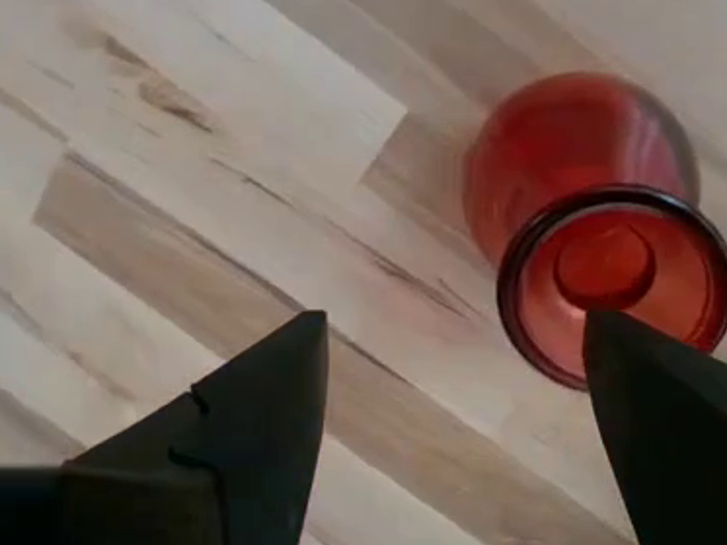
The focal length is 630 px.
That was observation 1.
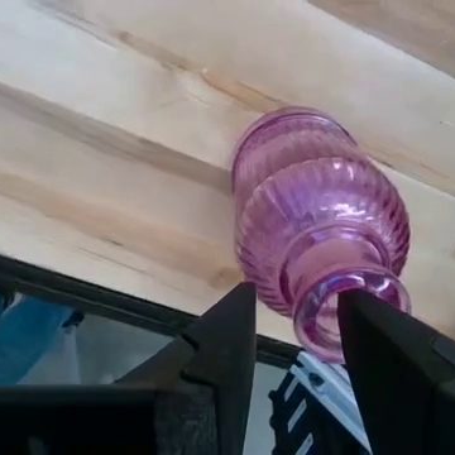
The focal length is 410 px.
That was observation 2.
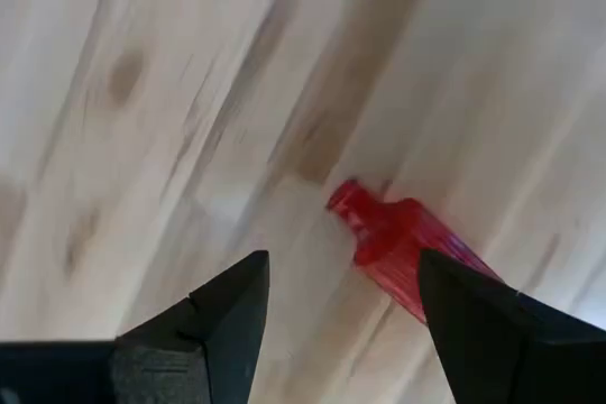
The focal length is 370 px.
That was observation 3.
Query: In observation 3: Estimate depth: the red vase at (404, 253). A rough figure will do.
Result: approx. 24 centimeters
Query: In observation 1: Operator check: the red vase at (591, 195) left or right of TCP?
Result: right
